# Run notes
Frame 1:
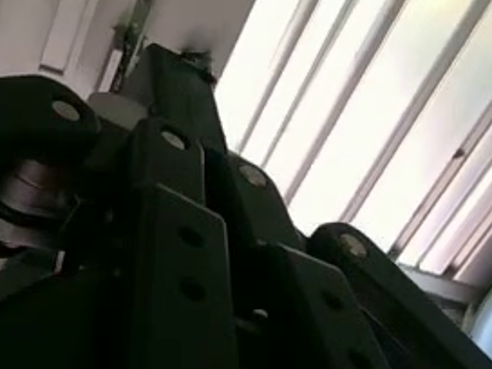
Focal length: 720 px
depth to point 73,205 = 0.111 metres
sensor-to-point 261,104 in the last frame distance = 0.390 metres
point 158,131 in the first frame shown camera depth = 0.120 metres
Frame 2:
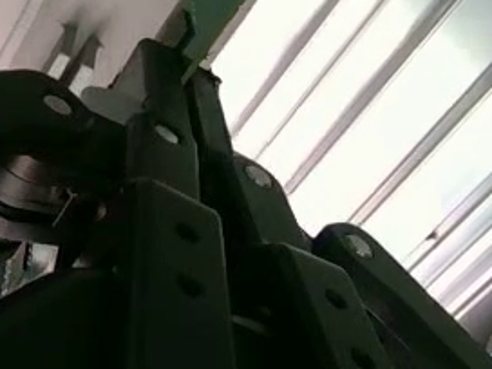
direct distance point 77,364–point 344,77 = 0.254 metres
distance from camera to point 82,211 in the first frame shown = 0.111 metres
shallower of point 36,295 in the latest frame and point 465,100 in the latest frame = point 36,295 in the latest frame
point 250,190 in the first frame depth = 0.125 metres
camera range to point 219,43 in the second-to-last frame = 0.359 metres
